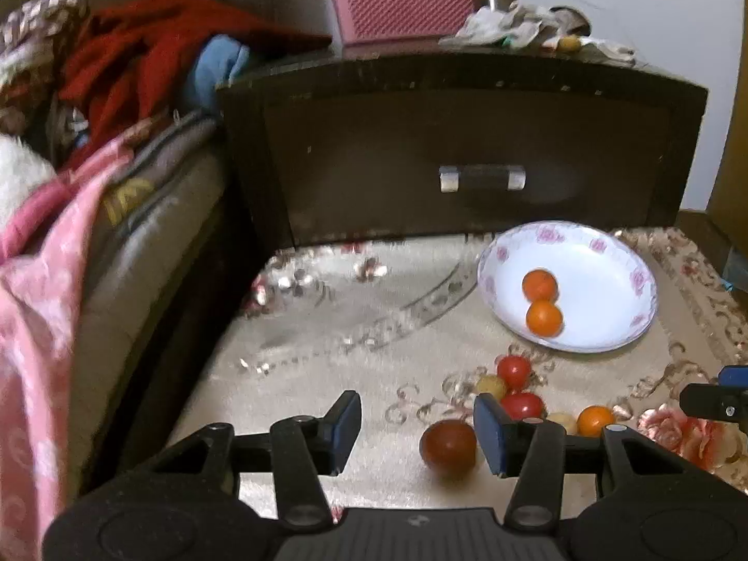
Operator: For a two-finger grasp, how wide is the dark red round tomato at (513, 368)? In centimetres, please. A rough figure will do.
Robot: 3 centimetres
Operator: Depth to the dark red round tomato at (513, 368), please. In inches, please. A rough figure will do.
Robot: 12 inches
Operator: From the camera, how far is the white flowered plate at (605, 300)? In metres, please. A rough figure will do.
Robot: 0.35 metres
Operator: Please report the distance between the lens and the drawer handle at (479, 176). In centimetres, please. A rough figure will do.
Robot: 38 centimetres
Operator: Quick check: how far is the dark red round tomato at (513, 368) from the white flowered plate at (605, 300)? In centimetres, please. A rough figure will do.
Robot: 14 centimetres
